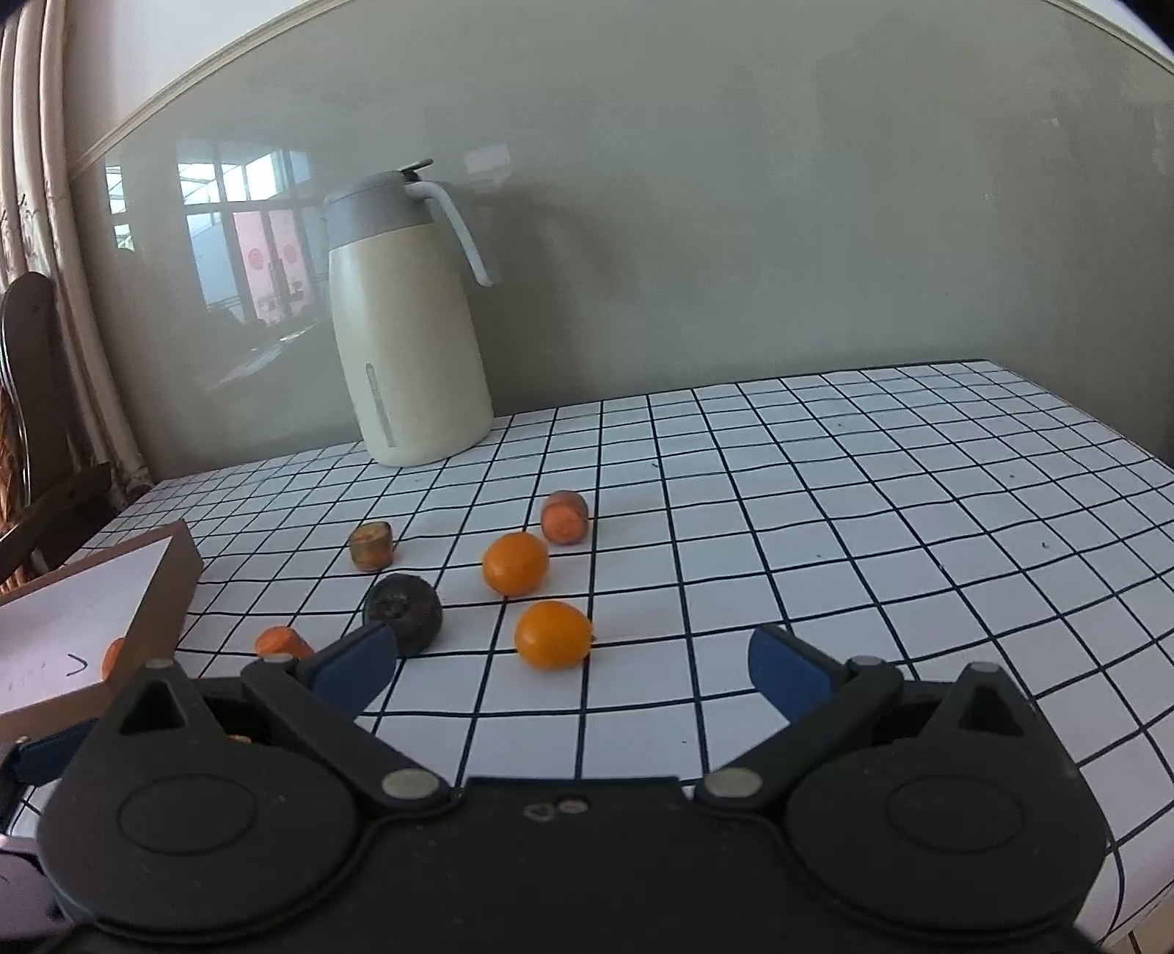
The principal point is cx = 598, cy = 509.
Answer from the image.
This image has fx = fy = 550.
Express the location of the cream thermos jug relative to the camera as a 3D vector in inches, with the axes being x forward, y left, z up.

[17.4, 5.8, 5.5]

